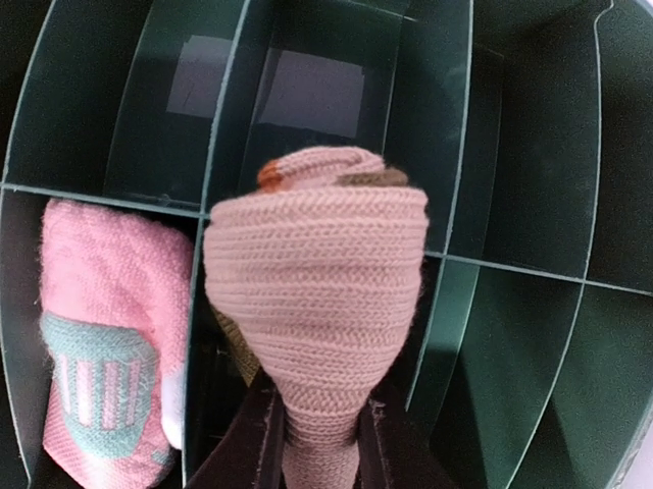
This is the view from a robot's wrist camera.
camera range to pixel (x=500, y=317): 132 millimeters
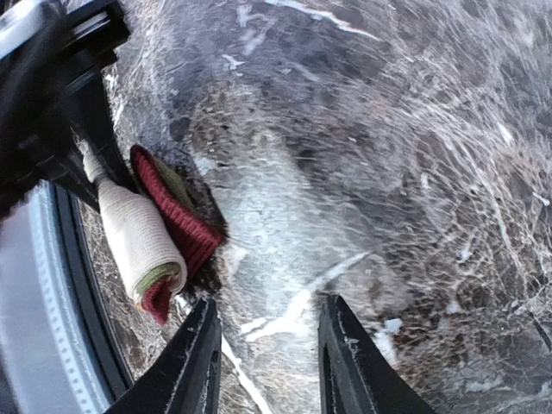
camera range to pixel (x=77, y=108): 104 millimeters
